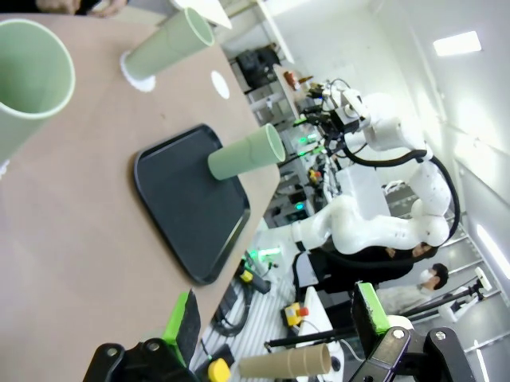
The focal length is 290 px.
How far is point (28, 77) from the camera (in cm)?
17.9
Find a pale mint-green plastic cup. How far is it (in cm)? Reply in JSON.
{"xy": [260, 149], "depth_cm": 59.3}
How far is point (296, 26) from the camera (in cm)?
415.8
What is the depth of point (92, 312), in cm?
28.7
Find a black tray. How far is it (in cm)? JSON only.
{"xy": [199, 212], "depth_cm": 56.4}
